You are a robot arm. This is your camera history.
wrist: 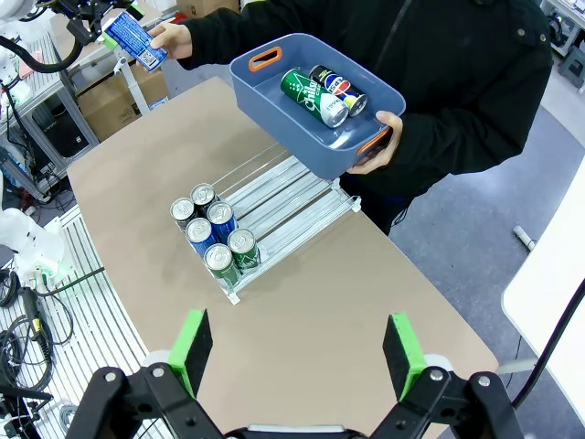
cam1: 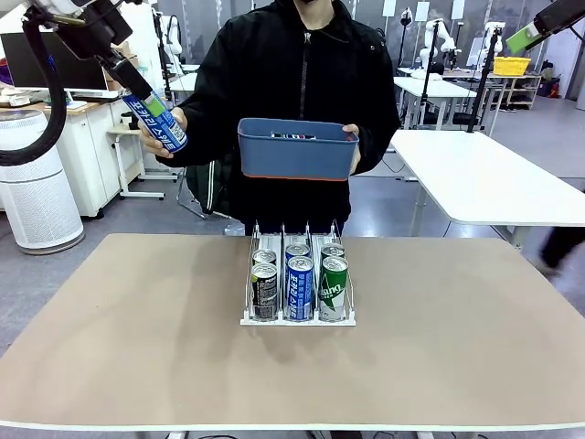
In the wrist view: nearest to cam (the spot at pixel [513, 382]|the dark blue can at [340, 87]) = dark blue can at [340, 87]
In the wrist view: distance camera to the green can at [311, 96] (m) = 0.555
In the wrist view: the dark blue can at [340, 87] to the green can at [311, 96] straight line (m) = 0.059
